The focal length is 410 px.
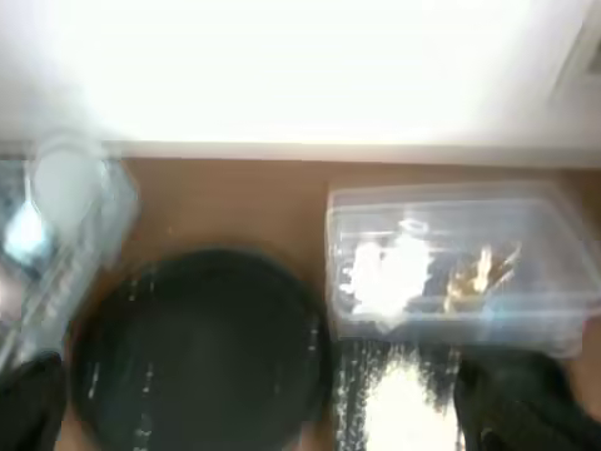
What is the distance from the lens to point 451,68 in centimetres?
71.2

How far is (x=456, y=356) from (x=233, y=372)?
0.954 feet

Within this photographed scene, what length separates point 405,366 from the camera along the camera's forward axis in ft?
1.762

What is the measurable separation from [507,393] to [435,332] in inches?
20.31

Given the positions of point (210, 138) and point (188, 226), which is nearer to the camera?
point (188, 226)

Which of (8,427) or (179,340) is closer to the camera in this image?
(8,427)

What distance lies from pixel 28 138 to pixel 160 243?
52.2cm

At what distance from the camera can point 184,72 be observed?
29.49 inches

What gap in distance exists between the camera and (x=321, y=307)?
59.2 cm

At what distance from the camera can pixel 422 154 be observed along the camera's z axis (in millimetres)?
815

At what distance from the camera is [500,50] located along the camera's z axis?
26.90 inches

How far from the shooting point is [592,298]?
59.2cm

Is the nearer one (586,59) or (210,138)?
(586,59)

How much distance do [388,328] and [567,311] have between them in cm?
23.8

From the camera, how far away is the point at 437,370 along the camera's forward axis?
535 millimetres

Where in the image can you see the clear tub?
(462, 206)

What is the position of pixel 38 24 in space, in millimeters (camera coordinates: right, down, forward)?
(-484, -372, 696)

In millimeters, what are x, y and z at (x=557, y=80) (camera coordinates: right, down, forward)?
(423, -240, 715)
